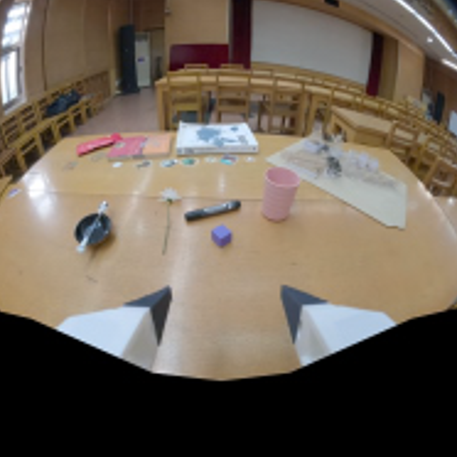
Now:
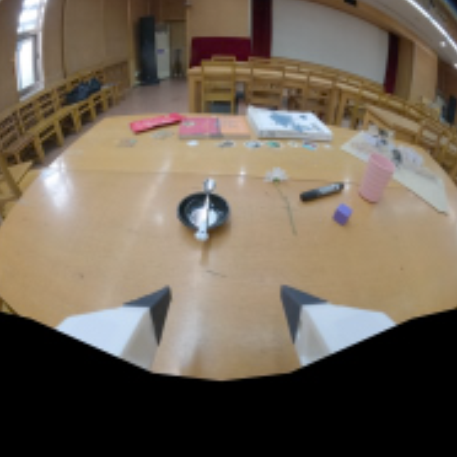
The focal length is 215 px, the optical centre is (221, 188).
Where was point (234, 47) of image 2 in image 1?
[212, 54]
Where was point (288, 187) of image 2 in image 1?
[179, 207]
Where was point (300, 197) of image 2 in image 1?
[185, 217]
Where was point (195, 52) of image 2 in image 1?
[173, 60]
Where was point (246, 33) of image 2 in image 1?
[225, 39]
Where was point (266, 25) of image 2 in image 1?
[245, 30]
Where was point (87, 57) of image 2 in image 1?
[67, 69]
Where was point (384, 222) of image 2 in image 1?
[283, 244]
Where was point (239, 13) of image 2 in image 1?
[217, 19]
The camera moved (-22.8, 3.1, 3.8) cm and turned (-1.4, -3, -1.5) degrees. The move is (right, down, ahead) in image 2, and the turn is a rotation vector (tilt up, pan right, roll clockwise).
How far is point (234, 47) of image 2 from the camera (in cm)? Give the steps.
Same point in image 1: (212, 54)
Lens distortion: too large to triangulate
Depth by eye ≈ 495.5 cm
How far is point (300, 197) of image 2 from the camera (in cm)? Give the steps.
Same point in image 1: (185, 217)
Lens distortion: too large to triangulate
Depth by eye ≈ 43.5 cm
